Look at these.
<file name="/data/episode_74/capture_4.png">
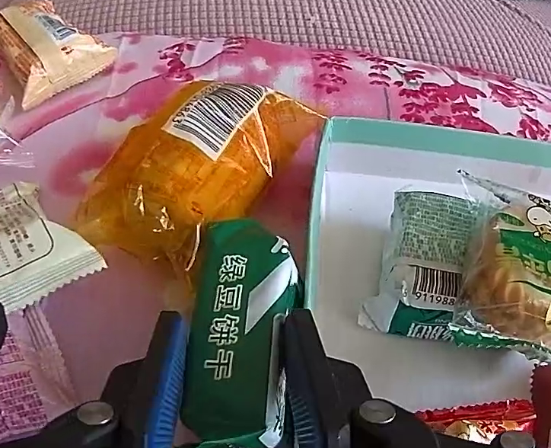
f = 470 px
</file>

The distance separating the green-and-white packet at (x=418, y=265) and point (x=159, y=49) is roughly 9 inches.
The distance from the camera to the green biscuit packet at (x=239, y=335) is 5 inches.
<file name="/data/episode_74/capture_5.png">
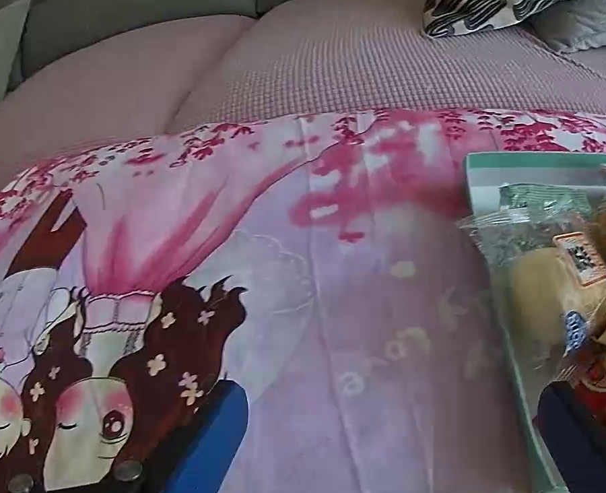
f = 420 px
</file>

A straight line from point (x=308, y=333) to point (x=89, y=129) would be 19 inches long.
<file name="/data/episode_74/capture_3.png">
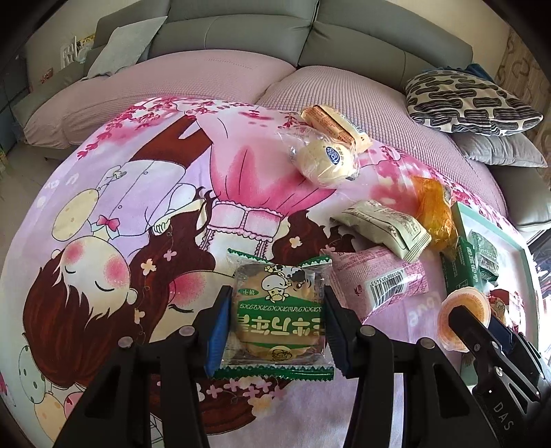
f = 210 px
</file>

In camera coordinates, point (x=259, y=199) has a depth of 7 inches.
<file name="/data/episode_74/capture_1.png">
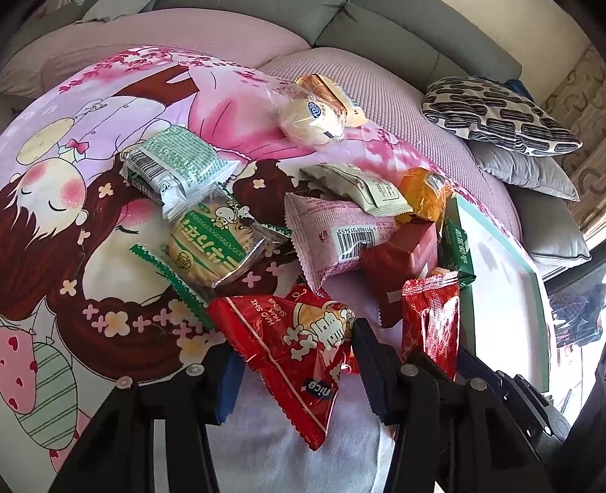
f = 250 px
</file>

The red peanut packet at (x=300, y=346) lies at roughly 4 inches from the camera.
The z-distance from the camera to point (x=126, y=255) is 5 inches.
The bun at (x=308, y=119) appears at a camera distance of 7 inches.
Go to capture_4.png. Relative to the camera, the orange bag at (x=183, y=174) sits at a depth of 6 inches.
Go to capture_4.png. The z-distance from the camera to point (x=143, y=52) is 11 inches.
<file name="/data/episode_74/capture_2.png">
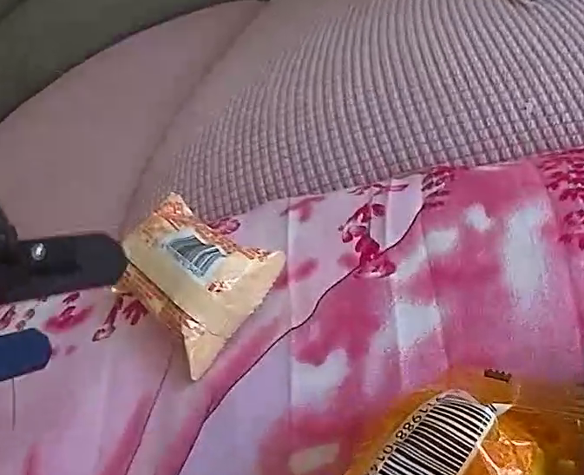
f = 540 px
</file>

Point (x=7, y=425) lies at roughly 11 inches from the camera.
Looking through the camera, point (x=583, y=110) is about 10 inches away.
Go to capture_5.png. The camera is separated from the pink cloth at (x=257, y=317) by 10 inches.
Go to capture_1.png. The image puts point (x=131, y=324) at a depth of 4 inches.
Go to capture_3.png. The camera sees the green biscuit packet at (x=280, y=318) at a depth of 4 inches.
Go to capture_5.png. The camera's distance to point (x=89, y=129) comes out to 21 inches.
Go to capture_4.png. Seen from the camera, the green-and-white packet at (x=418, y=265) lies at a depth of 6 inches.
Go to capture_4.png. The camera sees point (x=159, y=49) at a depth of 11 inches.
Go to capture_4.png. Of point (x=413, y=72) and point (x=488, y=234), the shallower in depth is point (x=488, y=234).
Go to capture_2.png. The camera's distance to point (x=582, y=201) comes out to 8 inches.
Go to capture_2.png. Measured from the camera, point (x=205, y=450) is 8 inches away.
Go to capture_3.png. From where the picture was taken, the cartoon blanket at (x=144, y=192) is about 6 inches away.
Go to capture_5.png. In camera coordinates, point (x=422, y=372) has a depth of 8 inches.
